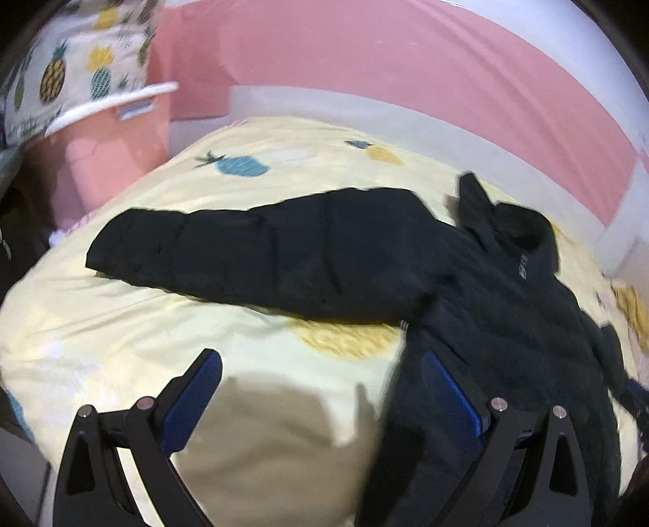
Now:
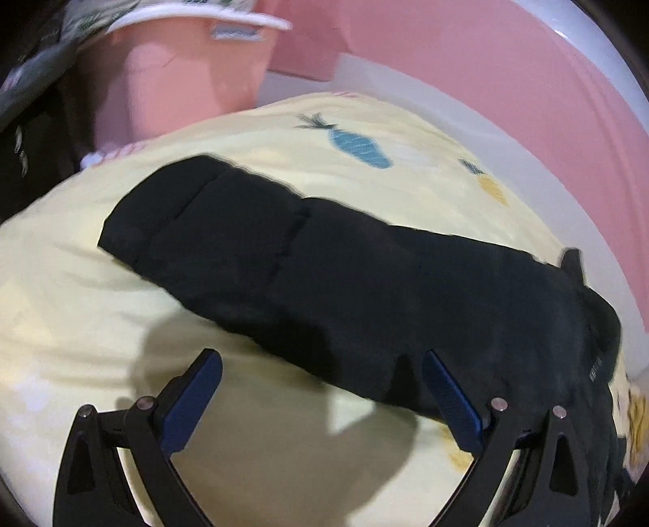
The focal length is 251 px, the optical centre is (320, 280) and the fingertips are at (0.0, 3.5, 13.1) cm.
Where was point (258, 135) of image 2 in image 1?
[166, 183]
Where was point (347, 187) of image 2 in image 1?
[230, 197]
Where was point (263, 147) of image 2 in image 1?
[169, 191]
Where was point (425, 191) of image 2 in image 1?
[298, 179]
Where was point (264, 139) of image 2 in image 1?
[170, 185]
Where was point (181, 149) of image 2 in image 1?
[118, 208]
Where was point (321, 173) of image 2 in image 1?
[209, 195]
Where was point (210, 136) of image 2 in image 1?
[136, 195]
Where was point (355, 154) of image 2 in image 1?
[236, 173]
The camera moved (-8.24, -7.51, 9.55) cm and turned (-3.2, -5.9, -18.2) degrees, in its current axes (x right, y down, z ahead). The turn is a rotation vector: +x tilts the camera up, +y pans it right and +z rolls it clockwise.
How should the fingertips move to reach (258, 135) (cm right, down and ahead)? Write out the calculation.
Same point in image 1: (166, 183)
Lens distortion: too large to triangulate
Depth by eye ~ 24.8 cm
Right of the camera ~ -7.2 cm
Down from the camera ~ -16.7 cm
Offset = (right, down, depth) - fingertips = (-7.2, -16.7, 24.8) - (0.0, 3.5, 13.1) = (-7.2, -20.2, 11.7) cm
Between the fingers? no
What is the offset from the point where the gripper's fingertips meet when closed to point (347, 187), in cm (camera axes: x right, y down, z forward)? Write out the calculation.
Same point in image 1: (230, 197)
Lens distortion: too large to triangulate
Depth by eye ~ 23.4 cm
Right of the camera ~ 2.6 cm
Down from the camera ~ -9.1 cm
Offset = (right, down, depth) - fingertips = (2.6, -9.1, 23.4) - (0.0, 3.5, 13.1) = (2.6, -12.6, 10.3) cm
Between the fingers? no
